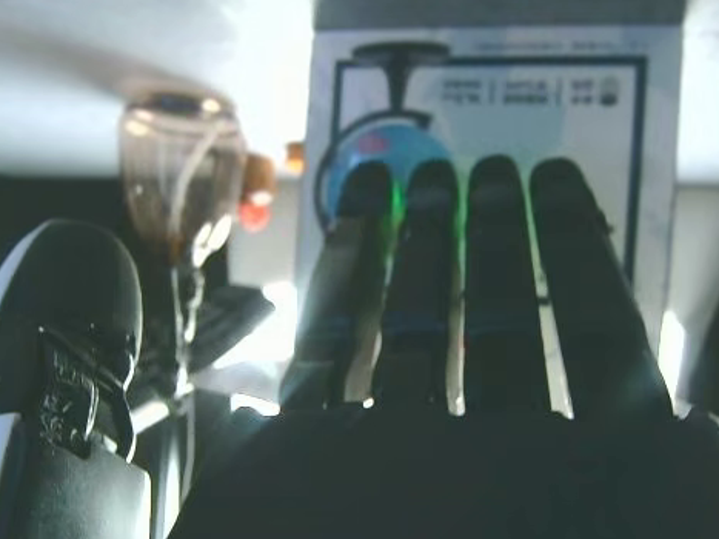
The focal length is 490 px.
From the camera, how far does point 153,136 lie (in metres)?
0.290

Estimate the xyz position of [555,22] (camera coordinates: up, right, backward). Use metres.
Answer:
(0.093, 0.074, -0.182)

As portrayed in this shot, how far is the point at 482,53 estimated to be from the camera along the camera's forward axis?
190 millimetres

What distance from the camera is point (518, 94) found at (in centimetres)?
18.8

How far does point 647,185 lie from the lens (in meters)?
0.182

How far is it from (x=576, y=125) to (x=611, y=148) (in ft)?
0.051

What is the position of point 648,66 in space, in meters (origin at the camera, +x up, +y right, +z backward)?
(0.075, 0.108, -0.180)

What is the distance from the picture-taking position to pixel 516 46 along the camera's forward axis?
0.187 metres

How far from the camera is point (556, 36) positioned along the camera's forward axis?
0.185 m

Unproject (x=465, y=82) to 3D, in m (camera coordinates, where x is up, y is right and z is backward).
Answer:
(0.074, 0.042, -0.192)

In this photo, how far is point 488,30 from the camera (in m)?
0.189

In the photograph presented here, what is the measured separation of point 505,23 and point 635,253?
101 mm

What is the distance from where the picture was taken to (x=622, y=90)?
0.182 meters

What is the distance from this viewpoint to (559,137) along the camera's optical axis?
0.186m
